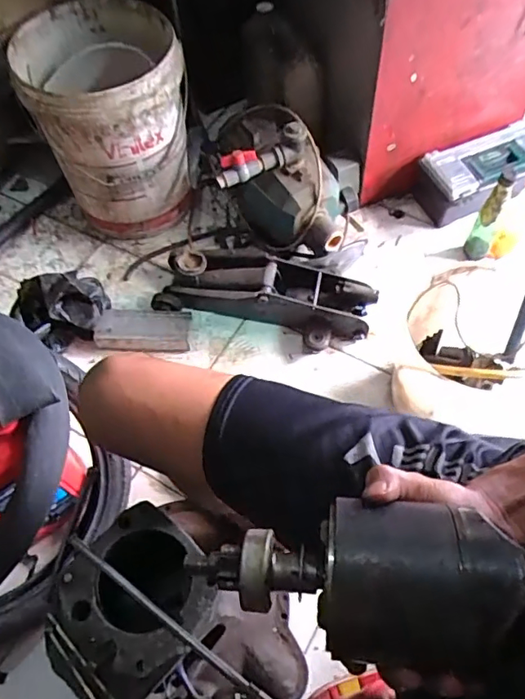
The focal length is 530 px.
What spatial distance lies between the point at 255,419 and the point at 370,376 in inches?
25.66

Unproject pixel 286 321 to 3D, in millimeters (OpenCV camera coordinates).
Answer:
(48, -55, 1072)

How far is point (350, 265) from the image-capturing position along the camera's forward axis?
1134 mm

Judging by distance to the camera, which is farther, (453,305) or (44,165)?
(44,165)

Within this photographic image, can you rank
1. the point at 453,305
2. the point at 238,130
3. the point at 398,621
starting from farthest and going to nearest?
1. the point at 238,130
2. the point at 453,305
3. the point at 398,621

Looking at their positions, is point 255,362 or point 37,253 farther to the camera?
point 37,253

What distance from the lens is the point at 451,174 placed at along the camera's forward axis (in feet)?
3.69

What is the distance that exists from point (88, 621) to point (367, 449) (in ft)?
1.25

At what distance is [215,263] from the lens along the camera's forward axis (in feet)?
3.48

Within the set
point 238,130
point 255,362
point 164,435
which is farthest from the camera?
point 238,130

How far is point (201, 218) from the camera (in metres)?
1.23

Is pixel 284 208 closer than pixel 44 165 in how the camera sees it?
Yes

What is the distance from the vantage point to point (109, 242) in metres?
1.20

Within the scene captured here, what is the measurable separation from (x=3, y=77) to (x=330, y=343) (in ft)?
2.95

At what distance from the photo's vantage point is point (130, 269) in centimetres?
117.2

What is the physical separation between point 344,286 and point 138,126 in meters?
0.47

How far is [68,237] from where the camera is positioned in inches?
47.20

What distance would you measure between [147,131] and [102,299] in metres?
0.32

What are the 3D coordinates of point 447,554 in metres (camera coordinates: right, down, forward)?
(0.101, 0.112, 0.284)

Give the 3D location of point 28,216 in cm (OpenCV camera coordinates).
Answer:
(-53.8, -30.5, 124.1)

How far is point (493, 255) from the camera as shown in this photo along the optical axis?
1.13m

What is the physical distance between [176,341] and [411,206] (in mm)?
603

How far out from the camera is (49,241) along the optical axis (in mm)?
1199
